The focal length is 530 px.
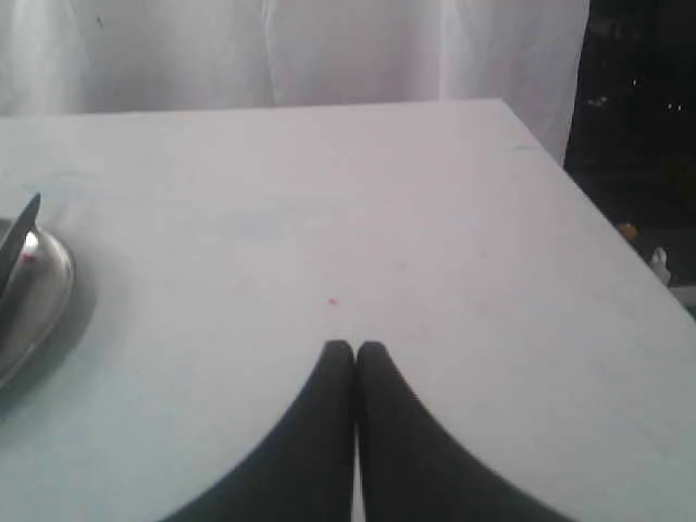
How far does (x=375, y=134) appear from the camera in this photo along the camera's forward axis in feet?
2.142

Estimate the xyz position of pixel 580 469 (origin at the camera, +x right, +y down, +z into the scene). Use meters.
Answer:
(0.126, 0.127, 0.293)

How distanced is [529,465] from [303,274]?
8.37 inches

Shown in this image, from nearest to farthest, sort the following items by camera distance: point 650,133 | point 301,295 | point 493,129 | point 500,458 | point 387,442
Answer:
point 387,442
point 500,458
point 301,295
point 493,129
point 650,133

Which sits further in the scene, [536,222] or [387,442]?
[536,222]

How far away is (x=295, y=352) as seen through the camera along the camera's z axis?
363 millimetres

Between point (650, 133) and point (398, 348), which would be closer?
point (398, 348)

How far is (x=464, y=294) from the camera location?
0.413 m

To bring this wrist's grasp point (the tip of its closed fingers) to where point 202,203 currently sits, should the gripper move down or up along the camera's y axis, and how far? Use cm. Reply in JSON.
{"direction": "up", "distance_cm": 6.4}

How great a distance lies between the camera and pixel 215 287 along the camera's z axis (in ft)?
1.369

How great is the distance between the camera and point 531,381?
1.127 ft

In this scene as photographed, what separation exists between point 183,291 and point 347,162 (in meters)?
0.251

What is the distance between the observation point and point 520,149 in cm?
62.4

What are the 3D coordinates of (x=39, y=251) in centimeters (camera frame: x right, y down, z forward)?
(-24.9, 1.4, 44.0)

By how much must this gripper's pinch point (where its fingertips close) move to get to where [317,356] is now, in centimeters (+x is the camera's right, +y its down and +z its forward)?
(-2.2, 4.8, 24.0)

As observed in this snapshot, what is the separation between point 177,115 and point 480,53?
0.417m

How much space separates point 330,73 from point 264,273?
0.409 m

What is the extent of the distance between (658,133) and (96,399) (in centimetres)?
206.0

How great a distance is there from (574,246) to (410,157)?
21.2cm

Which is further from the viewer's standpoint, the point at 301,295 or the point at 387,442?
the point at 301,295

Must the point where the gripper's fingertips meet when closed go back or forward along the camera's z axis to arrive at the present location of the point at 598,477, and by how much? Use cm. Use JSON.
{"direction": "forward", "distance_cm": 16.9}

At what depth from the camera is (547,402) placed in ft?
1.080

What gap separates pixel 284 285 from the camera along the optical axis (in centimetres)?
42.1

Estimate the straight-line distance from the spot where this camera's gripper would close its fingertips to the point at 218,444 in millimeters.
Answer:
218

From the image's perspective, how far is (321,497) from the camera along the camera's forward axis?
62 mm

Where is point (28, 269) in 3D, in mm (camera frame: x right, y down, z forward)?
(-247, 26, 420)

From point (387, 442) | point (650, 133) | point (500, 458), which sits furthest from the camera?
point (650, 133)
